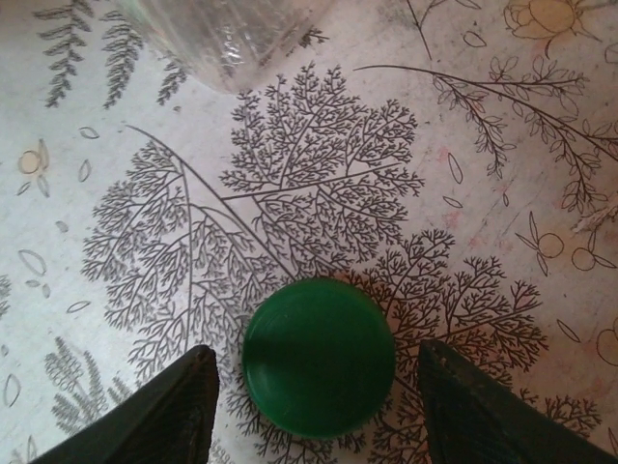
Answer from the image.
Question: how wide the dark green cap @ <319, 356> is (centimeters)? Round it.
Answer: To fit around the dark green cap @ <319, 356>, the fingers should spread 4cm.

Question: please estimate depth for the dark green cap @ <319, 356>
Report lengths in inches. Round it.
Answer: From the lens, the dark green cap @ <319, 356> is about 4in away.

